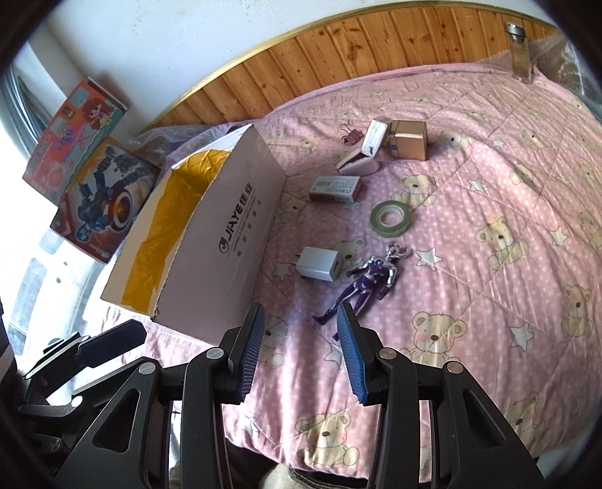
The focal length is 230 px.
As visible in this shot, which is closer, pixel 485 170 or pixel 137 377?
pixel 137 377

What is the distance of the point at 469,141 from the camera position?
25.5 centimetres

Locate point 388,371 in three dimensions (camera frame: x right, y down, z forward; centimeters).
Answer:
(3.1, 4.2, 6.8)

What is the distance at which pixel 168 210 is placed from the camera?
16.42 inches

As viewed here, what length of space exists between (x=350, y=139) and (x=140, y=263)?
1.436ft

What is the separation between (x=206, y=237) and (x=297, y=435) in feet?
0.727

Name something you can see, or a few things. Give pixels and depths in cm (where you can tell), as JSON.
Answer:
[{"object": "green tape roll", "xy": [389, 218], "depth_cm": 25.9}, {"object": "white cardboard box", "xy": [240, 240], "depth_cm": 28.8}, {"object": "small printed box", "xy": [334, 187], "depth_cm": 30.6}, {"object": "white charger plug", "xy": [318, 264], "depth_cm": 24.6}, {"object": "glass jar", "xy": [520, 52]}, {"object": "purple figurine", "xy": [367, 283], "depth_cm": 21.7}]

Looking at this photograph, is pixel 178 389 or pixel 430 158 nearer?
pixel 178 389

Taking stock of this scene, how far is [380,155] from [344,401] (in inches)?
12.18

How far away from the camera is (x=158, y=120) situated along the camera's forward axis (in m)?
0.729

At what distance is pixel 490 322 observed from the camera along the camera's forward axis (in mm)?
146

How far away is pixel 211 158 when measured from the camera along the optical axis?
390 mm

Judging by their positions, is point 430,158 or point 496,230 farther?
point 430,158

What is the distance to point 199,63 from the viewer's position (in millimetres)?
529

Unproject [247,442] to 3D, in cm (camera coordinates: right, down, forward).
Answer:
(-5.4, 20.3, 17.7)

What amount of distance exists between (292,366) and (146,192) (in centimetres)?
88.4

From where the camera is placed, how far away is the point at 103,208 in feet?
2.072

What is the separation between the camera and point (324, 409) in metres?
0.174
